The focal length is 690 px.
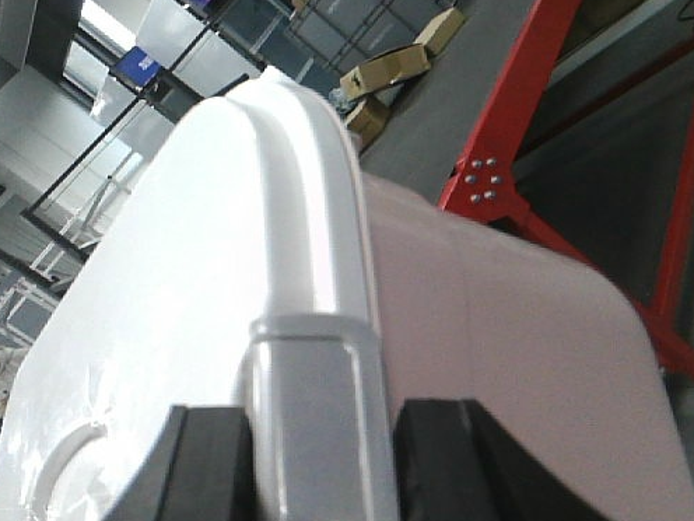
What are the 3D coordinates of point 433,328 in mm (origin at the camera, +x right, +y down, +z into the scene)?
(15, 12, 121)

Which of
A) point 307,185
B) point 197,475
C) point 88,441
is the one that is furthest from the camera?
point 88,441

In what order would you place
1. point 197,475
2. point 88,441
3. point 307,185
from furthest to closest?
point 88,441 > point 307,185 > point 197,475

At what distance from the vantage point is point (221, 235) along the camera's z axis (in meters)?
0.130

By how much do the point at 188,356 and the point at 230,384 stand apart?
23mm

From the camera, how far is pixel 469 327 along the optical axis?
0.129 metres

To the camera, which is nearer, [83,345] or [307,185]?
[307,185]

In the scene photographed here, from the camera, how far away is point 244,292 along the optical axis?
109 millimetres

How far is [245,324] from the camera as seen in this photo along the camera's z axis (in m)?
0.108

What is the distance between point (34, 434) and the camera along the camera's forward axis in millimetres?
215

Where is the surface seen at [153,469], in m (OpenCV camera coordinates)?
(-0.025, 0.027, 0.088)

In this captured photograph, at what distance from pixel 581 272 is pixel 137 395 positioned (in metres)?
0.126

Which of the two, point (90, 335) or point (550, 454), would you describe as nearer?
point (550, 454)

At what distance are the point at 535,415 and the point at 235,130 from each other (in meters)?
0.085

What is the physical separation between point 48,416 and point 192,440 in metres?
0.138

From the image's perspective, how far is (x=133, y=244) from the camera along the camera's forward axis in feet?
0.648

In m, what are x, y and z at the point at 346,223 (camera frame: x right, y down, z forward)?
(0.000, -0.006, 0.112)

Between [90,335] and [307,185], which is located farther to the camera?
[90,335]

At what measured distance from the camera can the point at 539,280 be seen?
17.0 centimetres

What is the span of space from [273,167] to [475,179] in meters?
0.980

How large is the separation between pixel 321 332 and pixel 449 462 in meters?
0.031

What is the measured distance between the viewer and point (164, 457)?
0.296 feet

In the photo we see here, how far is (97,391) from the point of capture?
0.180m
